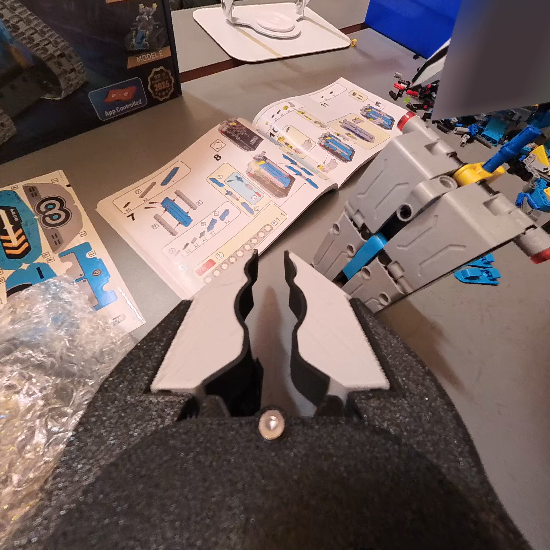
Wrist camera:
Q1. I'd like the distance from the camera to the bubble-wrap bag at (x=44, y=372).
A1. 10.5 cm or so.

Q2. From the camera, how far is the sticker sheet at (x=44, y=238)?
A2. Its depth is about 17.5 cm.

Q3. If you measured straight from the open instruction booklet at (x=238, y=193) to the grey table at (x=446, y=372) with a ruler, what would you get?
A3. Roughly 21.6 cm in a straight line.

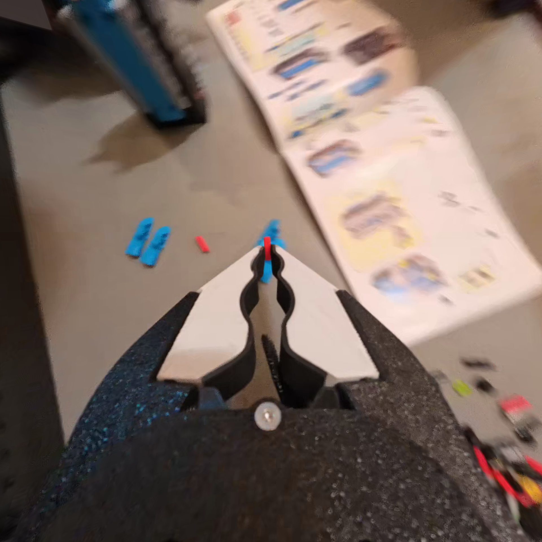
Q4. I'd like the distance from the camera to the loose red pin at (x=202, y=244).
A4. 19.8 cm or so.

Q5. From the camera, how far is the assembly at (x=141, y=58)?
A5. Its depth is about 15.3 cm.

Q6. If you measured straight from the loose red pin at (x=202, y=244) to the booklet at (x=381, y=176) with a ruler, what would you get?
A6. Roughly 15.7 cm in a straight line.

